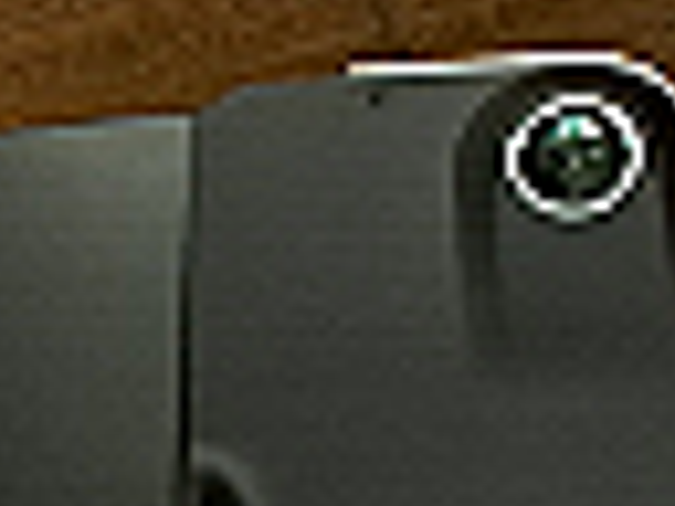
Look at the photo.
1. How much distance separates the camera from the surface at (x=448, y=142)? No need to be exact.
Around 17 in.
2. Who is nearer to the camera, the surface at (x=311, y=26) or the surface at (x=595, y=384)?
The surface at (x=595, y=384).
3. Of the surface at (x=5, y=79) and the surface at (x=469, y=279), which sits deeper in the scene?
The surface at (x=5, y=79).
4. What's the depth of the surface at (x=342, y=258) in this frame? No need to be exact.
Around 17 in.
